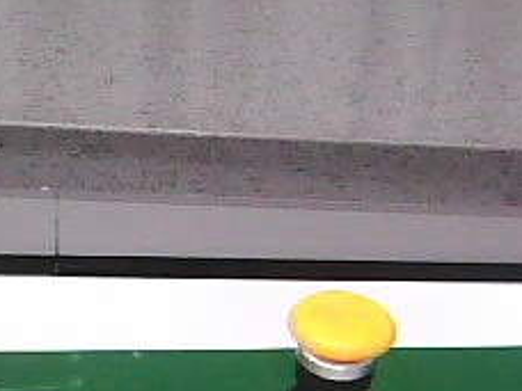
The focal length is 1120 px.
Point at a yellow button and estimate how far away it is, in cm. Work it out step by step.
Position in the image: (339, 325)
Opposite edges: (289, 326), (394, 326)
Apparent span = 394 - 289 = 105 px
Real span ≈ 3.7 cm
Distance from the camera = focal length · real span / apparent span = 1120 · 3.7 / 105 = 39.5 cm
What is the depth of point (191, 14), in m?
0.752
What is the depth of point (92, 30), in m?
0.706
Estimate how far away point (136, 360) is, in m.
0.473
